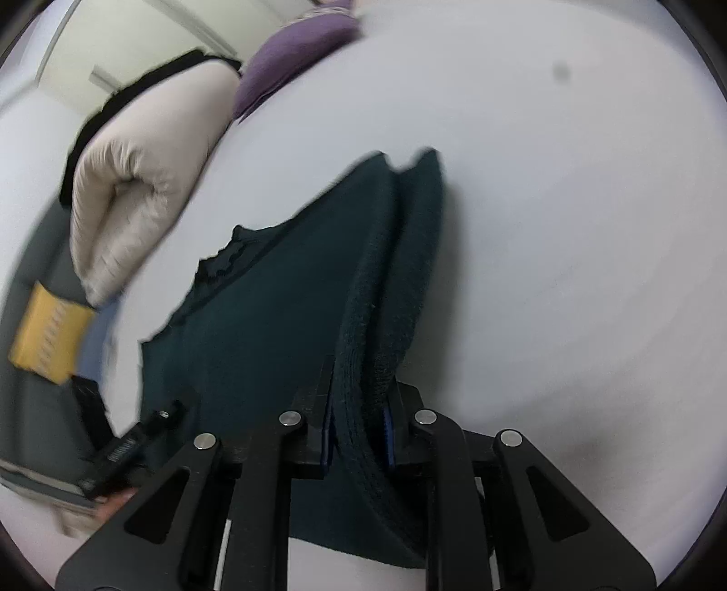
### Quick check: how far is the sweater near (382, 291) from the spot at pixel (283, 367)? Tell me briefly.
Best guess: 7.7 cm.

### How far from the camera would you say the sweater near (382, 291) is? Tell me briefly.
Roughly 11.8 cm from the viewpoint.

### camera to the spot at pixel (485, 286) distance pls
Tell me briefly.
About 12.4 cm.

### i need the depth for the spot at pixel (362, 234)
Tell me briefly.
About 15.8 cm from the camera.

### Depth-wise, the spot at pixel (554, 260) or the spot at pixel (307, 467): which comes first? Tell me briefly.
The spot at pixel (307, 467) is in front.

